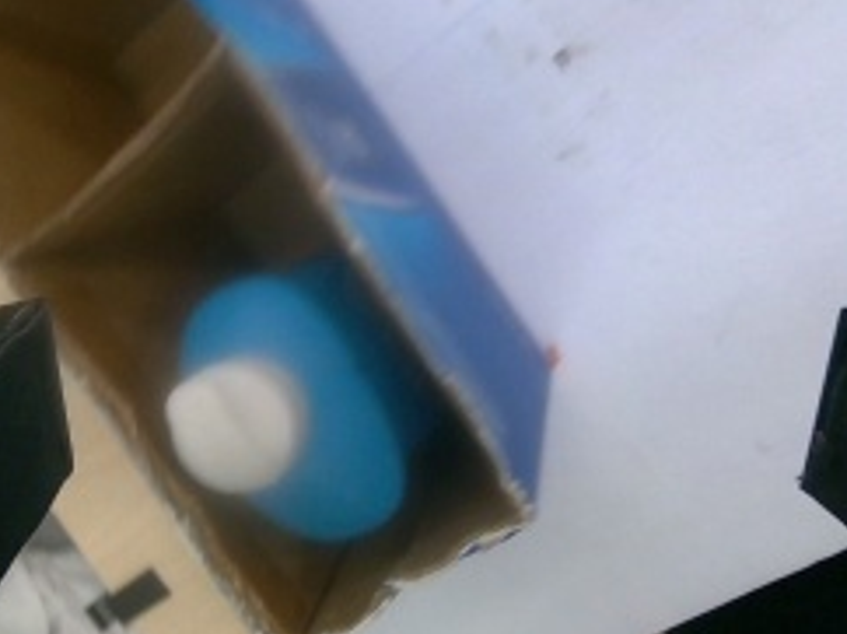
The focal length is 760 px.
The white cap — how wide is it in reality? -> approximately 1.3 in
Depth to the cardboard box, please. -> approximately 8.9 in
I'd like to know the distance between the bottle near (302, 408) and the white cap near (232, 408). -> approximately 0.8 in
